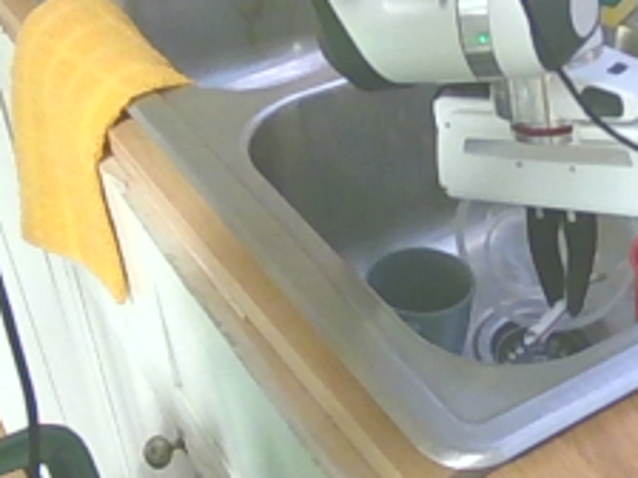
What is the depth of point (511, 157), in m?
0.854
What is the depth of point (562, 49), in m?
0.694
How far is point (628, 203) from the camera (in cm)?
81.7
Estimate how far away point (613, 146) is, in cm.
80.7
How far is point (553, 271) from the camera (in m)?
0.887
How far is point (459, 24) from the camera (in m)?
0.686
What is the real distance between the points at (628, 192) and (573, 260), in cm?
8.6
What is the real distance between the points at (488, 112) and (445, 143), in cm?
5.1
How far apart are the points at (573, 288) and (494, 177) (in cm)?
10.9
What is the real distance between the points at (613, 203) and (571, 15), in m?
0.183
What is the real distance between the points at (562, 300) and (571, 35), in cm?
27.2
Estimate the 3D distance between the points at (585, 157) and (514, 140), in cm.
6.0
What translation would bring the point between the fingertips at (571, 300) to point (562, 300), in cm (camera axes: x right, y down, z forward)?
-0.8, -0.1, -1.0
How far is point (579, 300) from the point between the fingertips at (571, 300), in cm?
1.5
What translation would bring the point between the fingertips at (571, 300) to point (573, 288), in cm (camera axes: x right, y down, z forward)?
0.1, -1.1, -2.0
